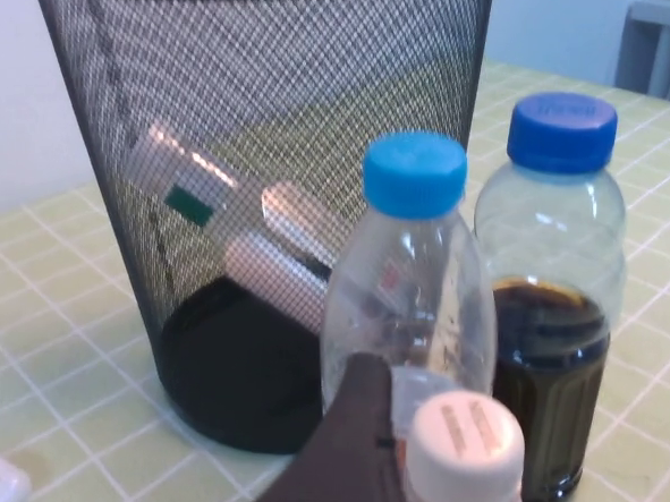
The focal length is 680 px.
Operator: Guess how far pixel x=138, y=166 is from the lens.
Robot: Approximately 32.0 cm.
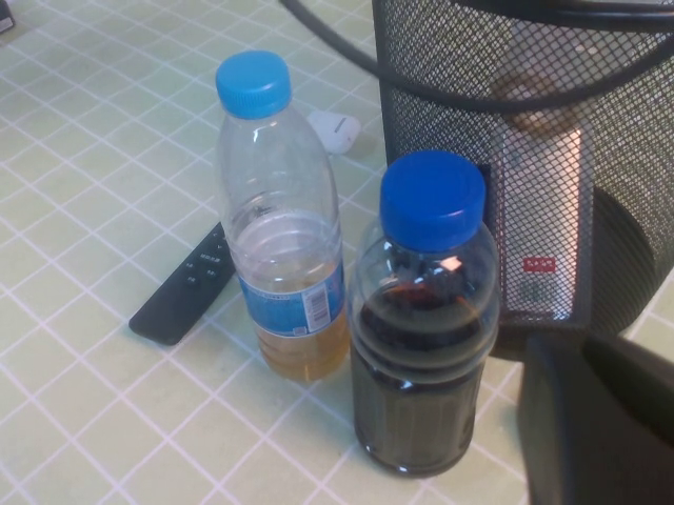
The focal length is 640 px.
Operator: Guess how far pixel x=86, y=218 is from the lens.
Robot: Approximately 55.2 cm.
